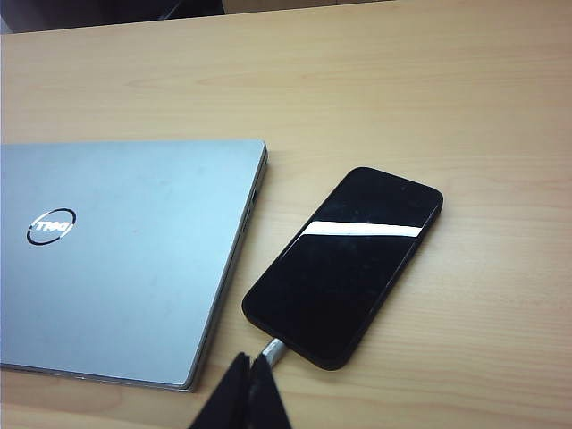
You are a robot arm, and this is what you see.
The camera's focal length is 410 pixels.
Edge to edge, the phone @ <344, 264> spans 3.1 inches.
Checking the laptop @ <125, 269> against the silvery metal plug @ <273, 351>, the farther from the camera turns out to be the laptop.
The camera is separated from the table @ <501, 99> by 16.0 inches.
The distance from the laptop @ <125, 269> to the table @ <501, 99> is 14.9 inches.
